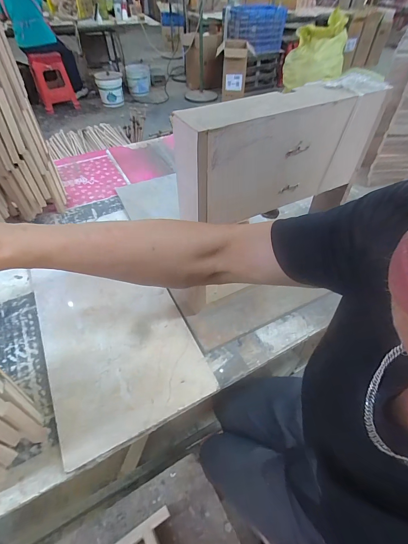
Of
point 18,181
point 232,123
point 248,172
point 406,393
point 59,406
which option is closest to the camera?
point 406,393

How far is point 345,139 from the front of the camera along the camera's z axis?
0.503 m

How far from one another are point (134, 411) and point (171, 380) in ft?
0.295

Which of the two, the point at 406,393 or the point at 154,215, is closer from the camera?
the point at 406,393

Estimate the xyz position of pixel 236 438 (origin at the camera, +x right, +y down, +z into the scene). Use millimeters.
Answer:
(76, 390, 662)

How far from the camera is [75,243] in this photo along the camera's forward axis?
30.1 cm

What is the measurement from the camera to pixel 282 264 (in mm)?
321

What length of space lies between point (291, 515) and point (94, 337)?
0.515 metres

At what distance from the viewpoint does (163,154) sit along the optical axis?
1.215 metres

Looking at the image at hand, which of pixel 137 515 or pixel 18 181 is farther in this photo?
pixel 18 181

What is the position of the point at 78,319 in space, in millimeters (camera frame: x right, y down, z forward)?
(-298, 113, 671)

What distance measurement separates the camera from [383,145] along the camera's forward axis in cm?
89.7

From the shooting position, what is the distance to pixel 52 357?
60.8cm

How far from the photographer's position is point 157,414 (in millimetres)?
533

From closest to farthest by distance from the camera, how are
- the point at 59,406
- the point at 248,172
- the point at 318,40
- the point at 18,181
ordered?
1. the point at 248,172
2. the point at 59,406
3. the point at 18,181
4. the point at 318,40

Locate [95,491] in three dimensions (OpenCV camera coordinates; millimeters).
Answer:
(-342, 696, 899)

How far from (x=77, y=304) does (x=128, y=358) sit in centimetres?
19.9

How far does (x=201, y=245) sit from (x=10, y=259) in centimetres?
20.0

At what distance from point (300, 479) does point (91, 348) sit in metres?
0.493

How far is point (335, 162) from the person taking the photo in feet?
1.750

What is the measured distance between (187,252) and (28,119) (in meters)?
0.677

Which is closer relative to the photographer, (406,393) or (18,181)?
(406,393)

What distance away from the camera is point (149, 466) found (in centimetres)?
91.3
